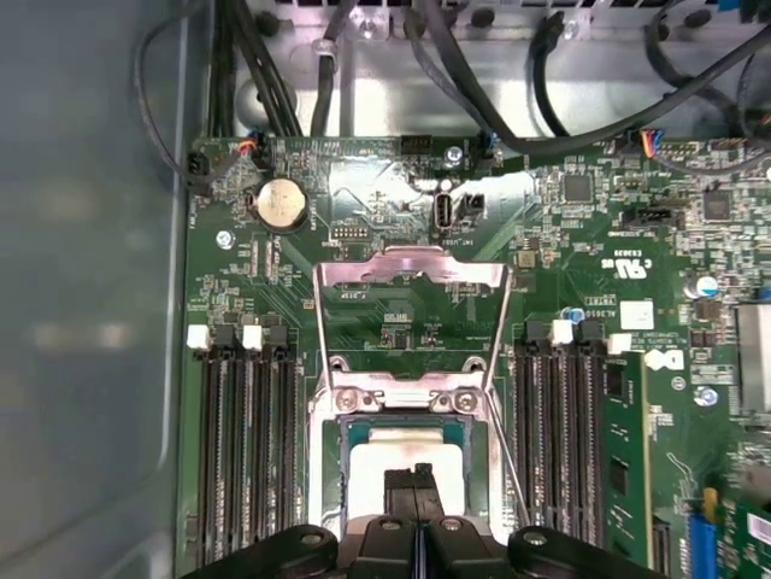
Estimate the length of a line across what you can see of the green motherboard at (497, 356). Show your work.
Real size ~ 22.4 cm
Endpoints: (184, 354), (737, 359)
Apparent size = sqrt((737 - 184)**2 + (359 - 354)**2) = 553 px
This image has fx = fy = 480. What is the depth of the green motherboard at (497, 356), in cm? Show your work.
Distance from the camera = focal length * real size / apparent size = 480 * 22.4 / 553 = 19.4 cm
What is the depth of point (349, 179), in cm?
20.0
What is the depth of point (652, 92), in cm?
21.6
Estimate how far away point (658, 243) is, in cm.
19.6
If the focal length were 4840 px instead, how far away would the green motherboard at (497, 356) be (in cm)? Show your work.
Distance from the camera = focal length * real size / apparent size = 4840 * 22.4 / 553 = 196.1 cm
